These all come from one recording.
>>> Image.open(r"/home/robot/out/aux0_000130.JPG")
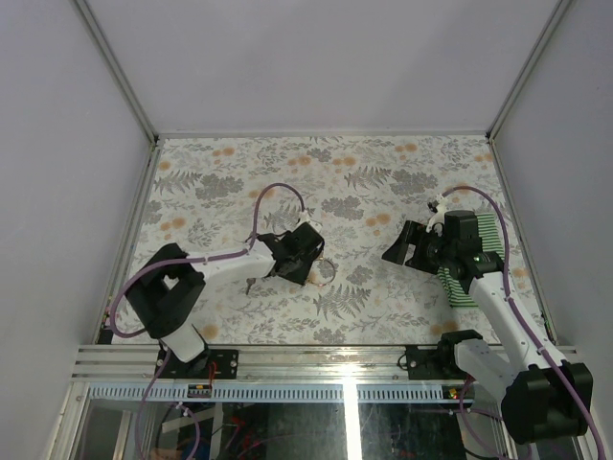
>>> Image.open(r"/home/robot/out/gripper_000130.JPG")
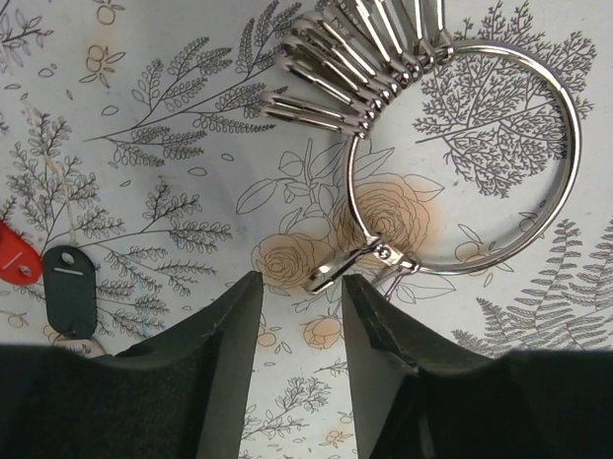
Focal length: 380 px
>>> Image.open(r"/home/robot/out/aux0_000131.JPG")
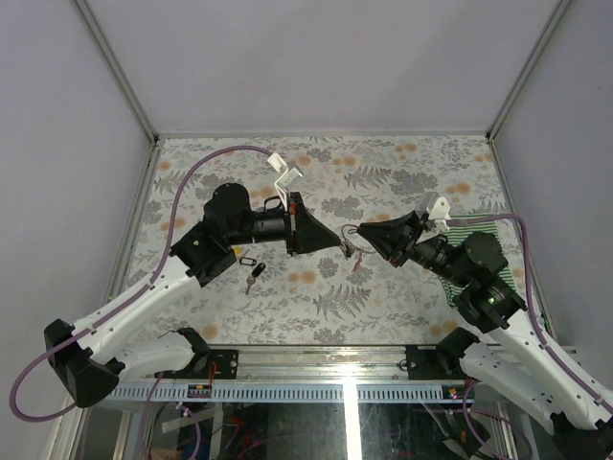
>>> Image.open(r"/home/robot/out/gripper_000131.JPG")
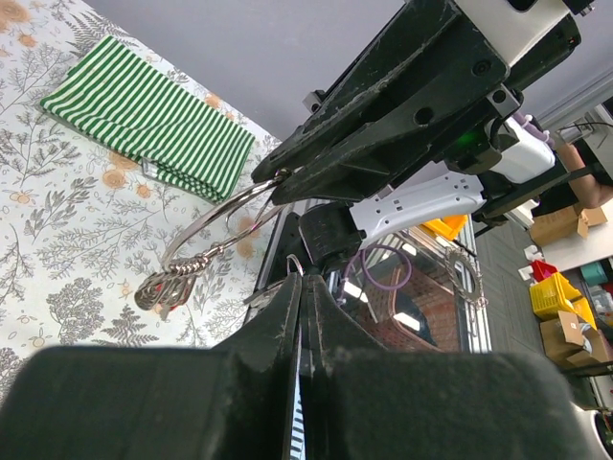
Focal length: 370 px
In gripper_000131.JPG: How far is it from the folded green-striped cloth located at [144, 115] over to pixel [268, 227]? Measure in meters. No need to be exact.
0.25 metres

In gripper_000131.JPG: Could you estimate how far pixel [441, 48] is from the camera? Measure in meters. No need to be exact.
0.18 metres

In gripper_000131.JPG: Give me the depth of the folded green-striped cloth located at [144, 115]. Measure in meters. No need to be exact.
0.55 metres

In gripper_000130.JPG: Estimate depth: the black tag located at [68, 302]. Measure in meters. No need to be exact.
0.17 metres

